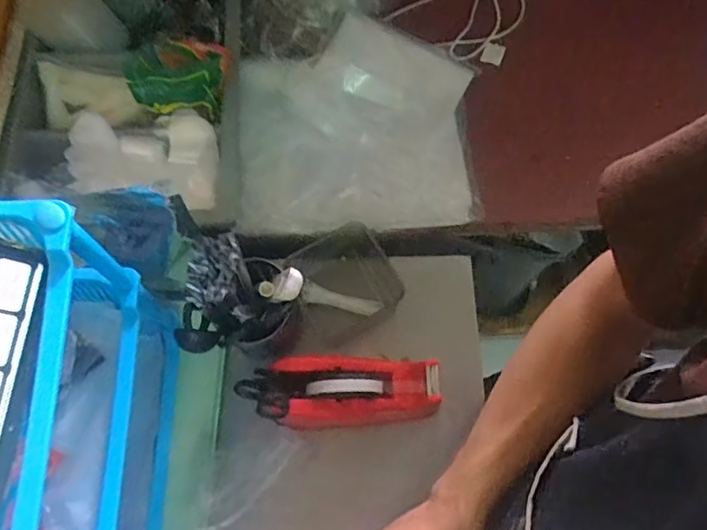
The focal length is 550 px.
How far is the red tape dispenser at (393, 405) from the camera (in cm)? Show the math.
Endpoints: (270, 369), (439, 369)
Real size ≈ 19.0 cm
Apparent size = 439 - 270 = 169 px
Depth = focal length * real size / apparent size = 550 * 19.0 / 169 = 61.8 cm
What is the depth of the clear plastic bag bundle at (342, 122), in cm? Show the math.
Endpoints: (240, 76), (474, 76)
Real size ≈ 32.0 cm
Apparent size = 474 - 240 = 234 px
Depth = focal length * real size / apparent size = 550 * 32.0 / 234 = 75.2 cm
